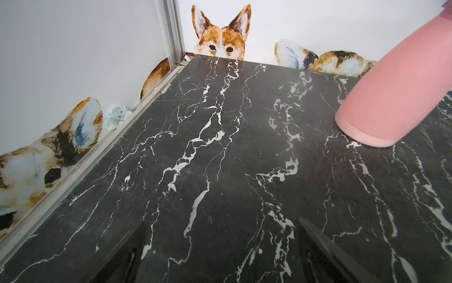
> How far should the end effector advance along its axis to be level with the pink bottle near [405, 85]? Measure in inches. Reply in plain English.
About 4.4in along the axis.
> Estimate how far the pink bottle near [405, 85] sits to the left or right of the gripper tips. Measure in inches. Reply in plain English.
Around 7.8in right.
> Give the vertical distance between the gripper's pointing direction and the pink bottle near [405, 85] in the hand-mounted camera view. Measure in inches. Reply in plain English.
Jog 2.3in up.
